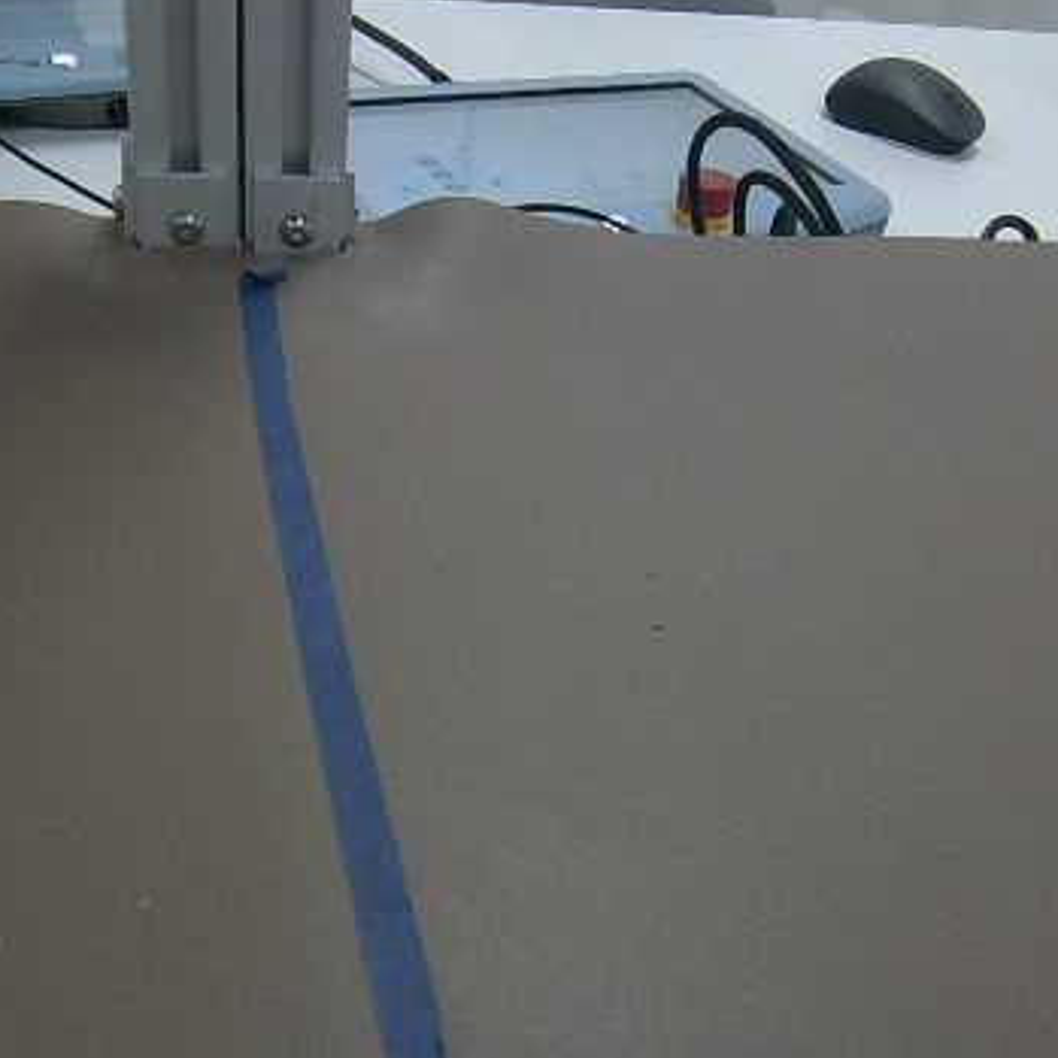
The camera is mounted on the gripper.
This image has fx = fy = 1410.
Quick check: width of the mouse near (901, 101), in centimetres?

Roughly 5.2 cm.

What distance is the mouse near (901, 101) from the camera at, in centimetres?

It's roughly 88.0 cm from the lens.

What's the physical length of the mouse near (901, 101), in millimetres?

Estimated 97 mm.

